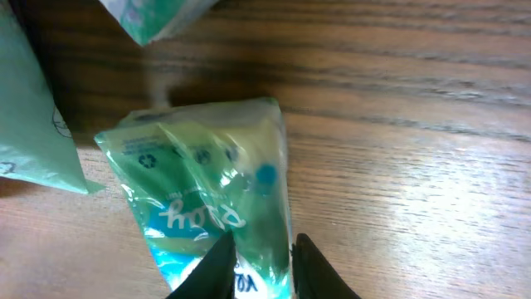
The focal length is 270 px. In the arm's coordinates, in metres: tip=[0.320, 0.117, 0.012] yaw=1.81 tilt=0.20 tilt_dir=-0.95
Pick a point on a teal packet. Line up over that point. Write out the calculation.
Teal packet: pixel (197, 156)
Going straight down, the gripper lands at: (262, 247)
Gap right in the picture ≈ -0.019 m
Gap up in the picture ≈ 0.037 m
Picture right, in the arm's axes = (cos(yaw), sin(yaw)) = (cos(1.81), sin(1.81)) = (-0.237, 0.972)
Picture up, in the arm's axes = (-sin(yaw), cos(yaw)) = (-0.972, -0.237)
Move = gap right × picture right + gap up × picture up = -0.019 × (-0.237, 0.972) + 0.037 × (-0.972, -0.237) = (-0.031, -0.027) m
Goal = tip + move = (0.320, 0.117) + (-0.031, -0.027) = (0.289, 0.090) m
Distance to move = √((-0.031)² + (-0.027)²) = 0.041 m
Already lined up (within 0.02 m)? 0.041 ≥ 0.02, so no
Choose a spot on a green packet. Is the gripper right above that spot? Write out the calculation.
Green packet: pixel (152, 19)
Going straight down, the gripper lands at: (262, 247)
Gap right in the picture ≈ -0.024 m
Gap up in the picture ≈ 0.073 m
Picture right, in the arm's axes = (cos(yaw), sin(yaw)) = (cos(1.81), sin(1.81)) = (-0.237, 0.972)
Picture up, in the arm's axes = (-sin(yaw), cos(yaw)) = (-0.972, -0.237)
Move = gap right × picture right + gap up × picture up = -0.024 × (-0.237, 0.972) + 0.073 × (-0.972, -0.237) = (-0.065, -0.041) m
Goal = tip + move = (0.320, 0.117) + (-0.065, -0.041) = (0.255, 0.076) m
Distance to move = √((-0.065)² + (-0.041)²) = 0.077 m
Lined up (within 0.02 m)? 0.077 ≥ 0.02, so no
